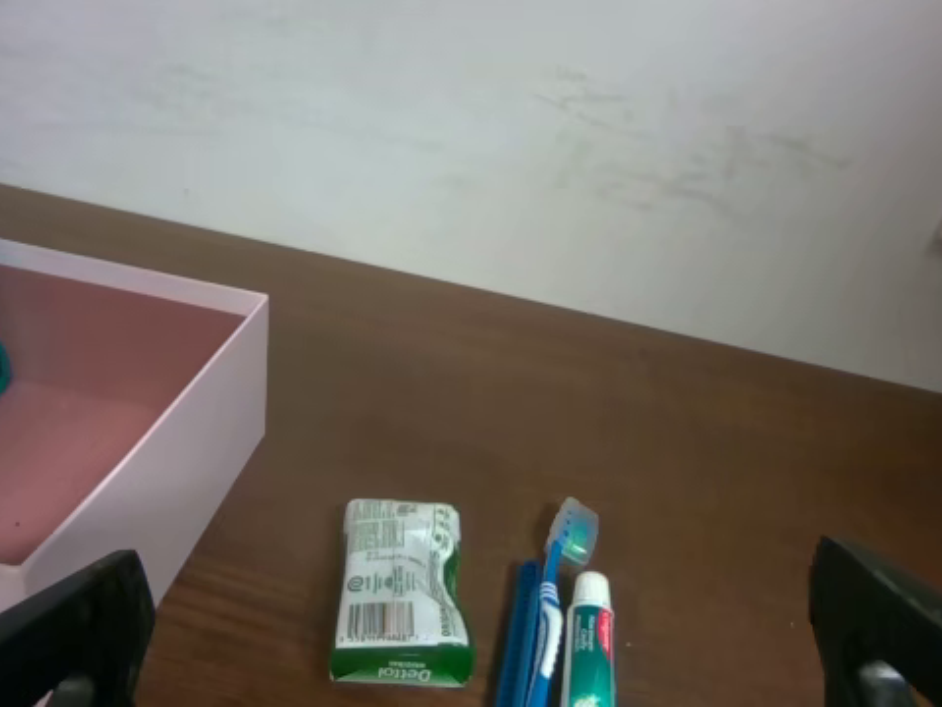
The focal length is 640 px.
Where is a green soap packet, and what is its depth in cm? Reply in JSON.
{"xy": [403, 637], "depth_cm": 24.3}
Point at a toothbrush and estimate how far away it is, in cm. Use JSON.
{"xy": [575, 523], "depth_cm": 34.4}
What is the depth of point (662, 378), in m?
0.543
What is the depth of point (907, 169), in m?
0.533
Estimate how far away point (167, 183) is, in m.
0.629
